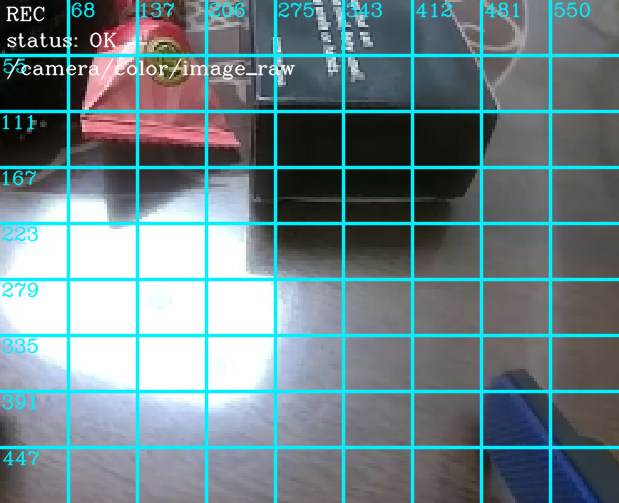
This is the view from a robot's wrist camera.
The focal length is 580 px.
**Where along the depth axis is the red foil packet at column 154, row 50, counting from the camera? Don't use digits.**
seventeen centimetres

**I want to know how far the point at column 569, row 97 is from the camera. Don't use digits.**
twenty-one centimetres

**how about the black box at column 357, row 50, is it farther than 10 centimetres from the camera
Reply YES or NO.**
YES

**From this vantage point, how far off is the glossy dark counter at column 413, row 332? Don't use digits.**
fifteen centimetres

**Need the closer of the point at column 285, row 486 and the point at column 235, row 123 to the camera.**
the point at column 285, row 486

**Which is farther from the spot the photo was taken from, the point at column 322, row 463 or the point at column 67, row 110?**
the point at column 67, row 110

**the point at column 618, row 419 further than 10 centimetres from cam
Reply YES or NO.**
YES

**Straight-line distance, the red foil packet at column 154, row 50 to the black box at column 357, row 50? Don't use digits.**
six centimetres

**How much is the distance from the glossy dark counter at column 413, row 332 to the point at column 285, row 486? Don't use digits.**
five centimetres

